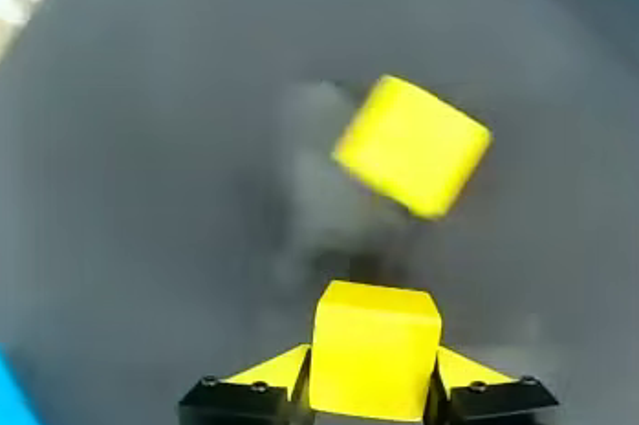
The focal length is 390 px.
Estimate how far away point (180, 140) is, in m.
0.146
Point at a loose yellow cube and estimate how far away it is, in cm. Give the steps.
Pixel: (411, 145)
Edge pixels: (356, 114), (467, 181)
Size in pixels = sqrt((467 - 356)^2 + (181 - 114)^2) = 130 px
Actual size: about 3.9 cm
Depth = focal length * actual size / size in pixels = 390 * 3.9 / 130 = 11.7 cm
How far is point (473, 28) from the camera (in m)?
0.139
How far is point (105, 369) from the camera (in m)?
0.142
